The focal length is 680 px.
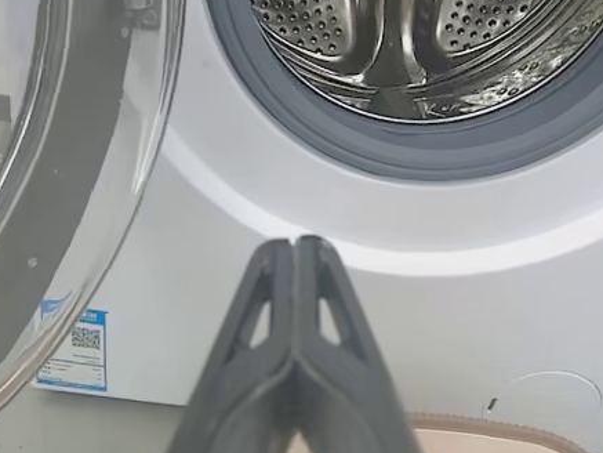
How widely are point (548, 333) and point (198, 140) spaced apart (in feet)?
1.144

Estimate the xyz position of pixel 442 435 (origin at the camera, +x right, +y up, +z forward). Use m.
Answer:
(0.115, -0.171, 0.554)

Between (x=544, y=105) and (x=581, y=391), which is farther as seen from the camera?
(x=581, y=391)

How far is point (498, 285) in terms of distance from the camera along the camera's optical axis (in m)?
0.570

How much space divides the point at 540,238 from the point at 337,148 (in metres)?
0.185

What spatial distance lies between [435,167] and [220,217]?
17.5 centimetres

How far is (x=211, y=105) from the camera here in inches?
20.04

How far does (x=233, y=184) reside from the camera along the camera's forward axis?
0.544 m

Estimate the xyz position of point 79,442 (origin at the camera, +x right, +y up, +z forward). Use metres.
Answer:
(-0.216, -0.210, 0.663)

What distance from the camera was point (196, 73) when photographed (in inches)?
19.47

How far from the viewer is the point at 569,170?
0.529 metres

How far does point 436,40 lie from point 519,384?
448 millimetres

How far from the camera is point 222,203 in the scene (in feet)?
1.768

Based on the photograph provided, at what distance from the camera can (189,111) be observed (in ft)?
1.677

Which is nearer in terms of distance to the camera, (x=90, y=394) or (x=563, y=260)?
(x=563, y=260)

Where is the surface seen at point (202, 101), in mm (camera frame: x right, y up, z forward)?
(-74, 94, 508)

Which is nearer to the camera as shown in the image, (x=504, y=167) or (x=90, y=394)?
(x=504, y=167)

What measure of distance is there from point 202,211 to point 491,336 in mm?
279

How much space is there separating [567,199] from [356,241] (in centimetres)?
17.3

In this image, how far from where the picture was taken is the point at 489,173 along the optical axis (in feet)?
1.749

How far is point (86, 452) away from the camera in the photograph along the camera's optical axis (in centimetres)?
65.4
